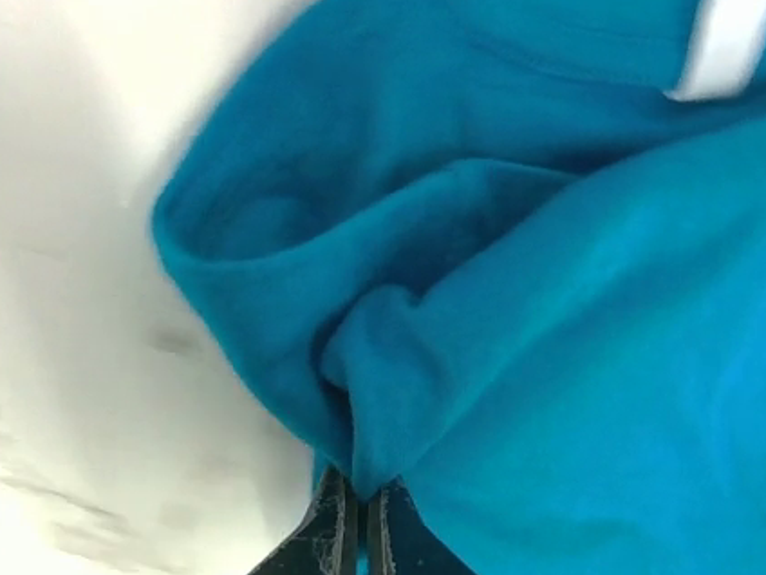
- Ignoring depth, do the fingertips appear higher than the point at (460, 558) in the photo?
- Yes.
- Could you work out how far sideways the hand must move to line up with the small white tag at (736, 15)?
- 8.4 centimeters to the right.
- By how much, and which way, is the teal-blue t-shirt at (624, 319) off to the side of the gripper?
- 6.2 centimeters to the right.
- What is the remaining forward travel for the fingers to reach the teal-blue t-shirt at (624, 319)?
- 3.9 centimeters.
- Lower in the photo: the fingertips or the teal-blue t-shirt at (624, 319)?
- The fingertips.
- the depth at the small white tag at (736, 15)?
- 15.7 centimeters.
